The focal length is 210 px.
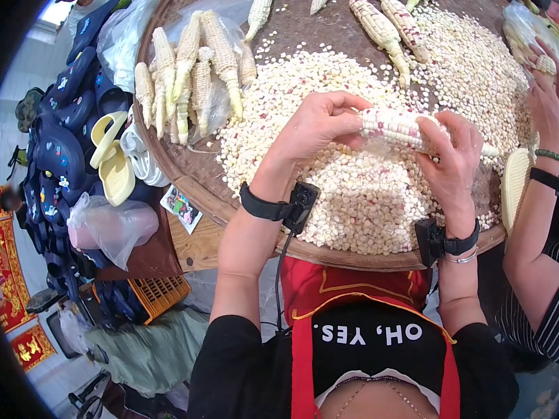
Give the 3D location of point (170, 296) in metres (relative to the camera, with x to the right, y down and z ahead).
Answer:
(-0.629, 0.485, 1.022)

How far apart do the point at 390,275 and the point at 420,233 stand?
0.572 ft

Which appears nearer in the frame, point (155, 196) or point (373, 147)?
point (373, 147)

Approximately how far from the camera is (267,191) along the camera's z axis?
0.243m

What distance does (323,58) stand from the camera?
304mm

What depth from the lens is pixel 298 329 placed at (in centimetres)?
22.7

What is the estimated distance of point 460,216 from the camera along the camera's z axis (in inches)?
7.67

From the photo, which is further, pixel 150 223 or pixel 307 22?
pixel 150 223

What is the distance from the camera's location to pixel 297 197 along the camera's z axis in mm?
277

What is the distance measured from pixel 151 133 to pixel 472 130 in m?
0.521

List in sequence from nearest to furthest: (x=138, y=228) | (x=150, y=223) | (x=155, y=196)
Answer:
(x=138, y=228)
(x=150, y=223)
(x=155, y=196)

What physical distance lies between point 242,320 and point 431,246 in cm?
26.9

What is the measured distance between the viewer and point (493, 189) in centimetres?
25.0

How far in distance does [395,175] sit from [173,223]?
1.575 ft

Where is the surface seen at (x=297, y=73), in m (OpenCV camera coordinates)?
(0.025, -0.234, 0.313)

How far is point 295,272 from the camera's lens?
0.445 m

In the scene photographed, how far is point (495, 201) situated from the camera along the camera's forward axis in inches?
10.02

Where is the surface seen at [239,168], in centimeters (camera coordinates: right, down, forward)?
(-7.1, -7.1, 36.9)

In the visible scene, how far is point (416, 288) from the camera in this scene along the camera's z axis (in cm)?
37.8

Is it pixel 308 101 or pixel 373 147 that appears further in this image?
pixel 373 147

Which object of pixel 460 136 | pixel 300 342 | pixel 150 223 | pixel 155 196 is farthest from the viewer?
pixel 155 196

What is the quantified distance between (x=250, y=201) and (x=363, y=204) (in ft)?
0.554

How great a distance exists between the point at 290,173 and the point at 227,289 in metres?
0.167
